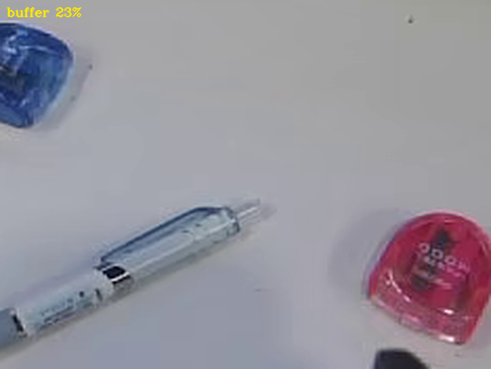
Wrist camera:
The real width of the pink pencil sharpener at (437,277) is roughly 0.037 m.
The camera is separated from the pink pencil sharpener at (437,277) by 0.338 m.
